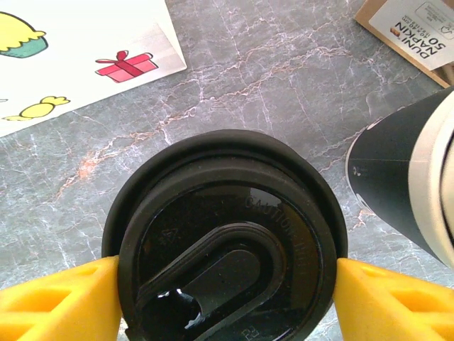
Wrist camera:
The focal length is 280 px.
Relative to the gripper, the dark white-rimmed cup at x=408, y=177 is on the right.
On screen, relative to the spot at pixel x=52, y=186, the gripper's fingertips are lower.
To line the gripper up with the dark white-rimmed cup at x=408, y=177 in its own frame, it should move 63 mm right and 27 mm up.
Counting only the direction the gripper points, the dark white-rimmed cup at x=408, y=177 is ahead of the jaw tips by 17 mm.
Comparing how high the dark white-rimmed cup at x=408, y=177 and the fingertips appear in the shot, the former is higher.
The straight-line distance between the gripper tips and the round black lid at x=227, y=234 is 18 mm.
